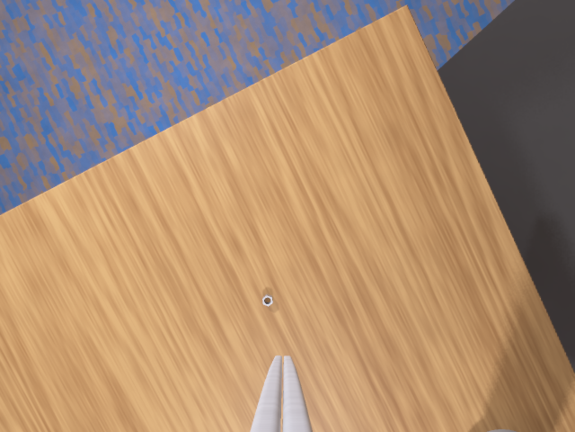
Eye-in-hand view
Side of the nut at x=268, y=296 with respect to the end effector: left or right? Left
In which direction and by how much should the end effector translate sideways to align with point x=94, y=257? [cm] Left: 19.1cm
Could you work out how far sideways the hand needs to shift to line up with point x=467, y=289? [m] Right: 0.179m
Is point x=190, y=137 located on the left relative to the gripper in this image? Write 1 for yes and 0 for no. 1
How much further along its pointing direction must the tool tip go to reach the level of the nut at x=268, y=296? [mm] 143mm
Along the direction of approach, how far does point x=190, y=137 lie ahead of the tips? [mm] 158mm
